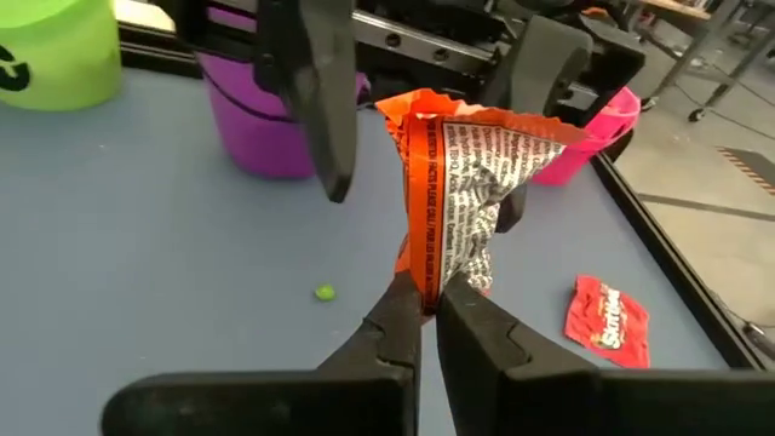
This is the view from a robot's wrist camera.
Query: As the camera sees it, on which side, left or right, is the red candy packet near (607,321) free to be touched without a sideways swipe also catching the orange candy wrapper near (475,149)?
Options: right | left
Result: right
Query: If the orange candy wrapper shifted slightly right in the frame, would the horizontal distance between the orange candy wrapper and the red candy packet near (607,321) shrink?
Options: yes | no
Result: yes
Query: Assuming identical actual sizes, which would cover fewer pixels: the orange candy wrapper or the red candy packet near (607,321)?
Options: the orange candy wrapper | the red candy packet
Result: the red candy packet
Query: Suppose a depth sensor read the red candy packet near (607,321) as exactly as far away as the orange candy wrapper, and the reading for the orange candy wrapper was accurate. Was the reading for the red candy packet near (607,321) too high or too low?
Options: too low | too high
Result: too low
